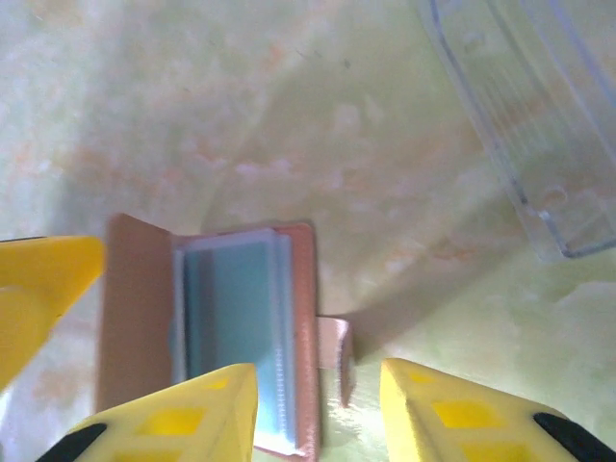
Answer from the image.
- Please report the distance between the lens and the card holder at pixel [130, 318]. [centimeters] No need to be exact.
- 18 cm.
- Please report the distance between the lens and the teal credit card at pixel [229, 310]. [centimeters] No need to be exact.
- 19 cm.
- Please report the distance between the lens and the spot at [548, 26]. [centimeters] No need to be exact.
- 12 cm.
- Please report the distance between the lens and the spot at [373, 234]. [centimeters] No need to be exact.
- 15 cm.
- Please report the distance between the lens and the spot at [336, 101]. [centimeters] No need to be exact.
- 17 cm.
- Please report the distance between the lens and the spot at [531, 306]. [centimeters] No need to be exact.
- 12 cm.
